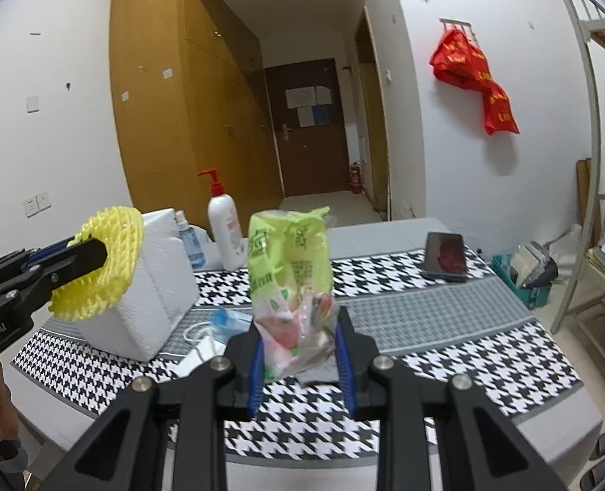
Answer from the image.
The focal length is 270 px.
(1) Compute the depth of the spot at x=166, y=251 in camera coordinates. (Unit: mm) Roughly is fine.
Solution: 357
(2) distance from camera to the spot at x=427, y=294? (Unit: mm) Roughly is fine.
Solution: 355
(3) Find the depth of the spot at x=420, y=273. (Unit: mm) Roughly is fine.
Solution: 405
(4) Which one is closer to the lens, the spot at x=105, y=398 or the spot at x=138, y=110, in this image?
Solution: spot at x=105, y=398
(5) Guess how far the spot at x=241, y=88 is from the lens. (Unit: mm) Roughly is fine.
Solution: 2320
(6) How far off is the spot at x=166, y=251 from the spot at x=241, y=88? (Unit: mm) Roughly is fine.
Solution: 2570
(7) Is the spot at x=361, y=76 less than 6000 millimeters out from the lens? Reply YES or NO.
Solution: YES
